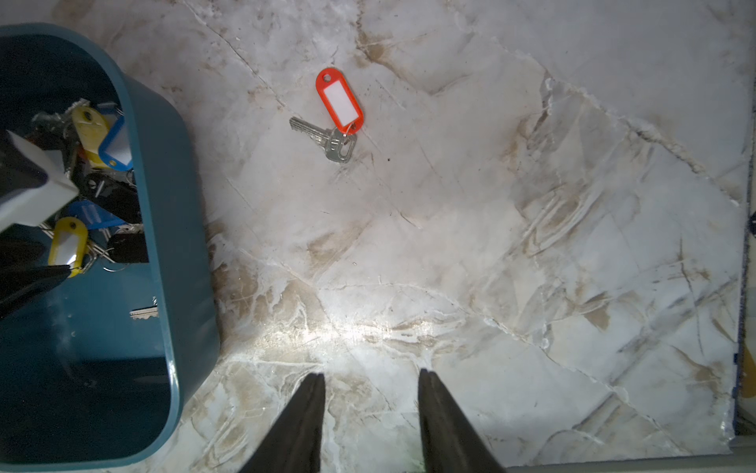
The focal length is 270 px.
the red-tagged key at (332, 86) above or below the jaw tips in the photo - Above.
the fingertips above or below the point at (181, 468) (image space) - Above.
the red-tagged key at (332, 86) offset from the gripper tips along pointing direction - 16 cm.
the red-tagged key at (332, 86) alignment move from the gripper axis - 3 cm to the left; 9 cm up.
